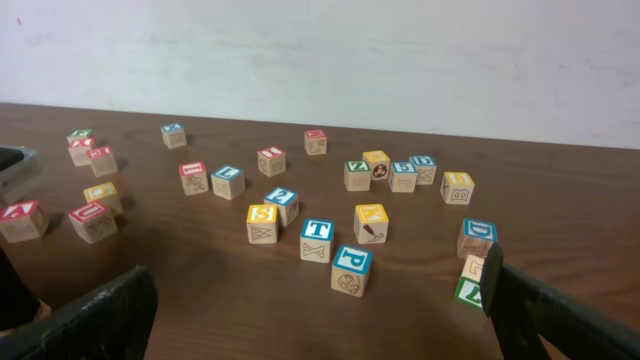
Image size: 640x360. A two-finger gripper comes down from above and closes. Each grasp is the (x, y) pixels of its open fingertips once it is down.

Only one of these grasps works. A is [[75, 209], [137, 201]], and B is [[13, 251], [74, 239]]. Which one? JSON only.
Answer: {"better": "A", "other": "finger_hits_object"}

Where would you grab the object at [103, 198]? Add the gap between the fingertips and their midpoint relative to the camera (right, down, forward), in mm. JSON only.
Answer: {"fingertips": [[69, 234], [122, 225]], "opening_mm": 51, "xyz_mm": [-239, 56, 349]}

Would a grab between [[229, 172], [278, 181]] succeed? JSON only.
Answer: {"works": false, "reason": "misses"}

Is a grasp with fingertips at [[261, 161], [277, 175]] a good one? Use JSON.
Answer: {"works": true}

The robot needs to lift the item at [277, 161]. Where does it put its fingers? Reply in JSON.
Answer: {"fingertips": [[250, 161], [294, 173]]}

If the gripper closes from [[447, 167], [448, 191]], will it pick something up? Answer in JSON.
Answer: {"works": false, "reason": "finger_hits_object"}

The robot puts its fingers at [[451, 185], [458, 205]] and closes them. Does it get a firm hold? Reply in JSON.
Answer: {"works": true}

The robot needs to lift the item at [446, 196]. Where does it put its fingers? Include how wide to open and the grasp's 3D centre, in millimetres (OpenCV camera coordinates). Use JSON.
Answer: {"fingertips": [[432, 190], [476, 199]], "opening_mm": 55, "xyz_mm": [180, 21, 423]}

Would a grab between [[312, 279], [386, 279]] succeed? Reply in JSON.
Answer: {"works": true}

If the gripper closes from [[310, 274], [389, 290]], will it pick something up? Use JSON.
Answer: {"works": true}

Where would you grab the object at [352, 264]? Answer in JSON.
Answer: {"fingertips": [[327, 270], [376, 286]]}

